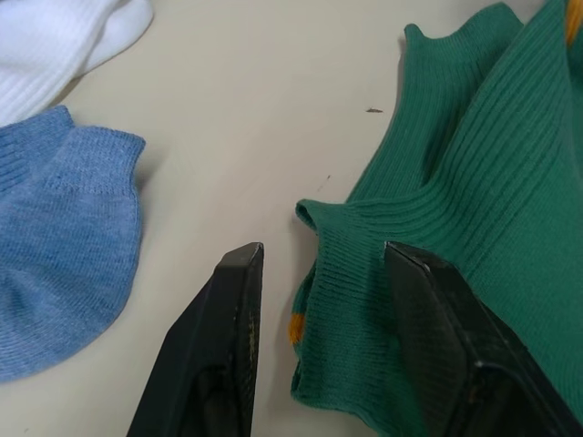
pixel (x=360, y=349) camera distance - 9cm
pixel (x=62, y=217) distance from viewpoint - 11cm
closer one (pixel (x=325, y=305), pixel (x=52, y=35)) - Pixel (x=325, y=305)
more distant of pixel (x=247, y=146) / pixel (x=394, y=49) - Pixel (x=394, y=49)
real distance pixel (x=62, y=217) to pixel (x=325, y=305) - 8cm
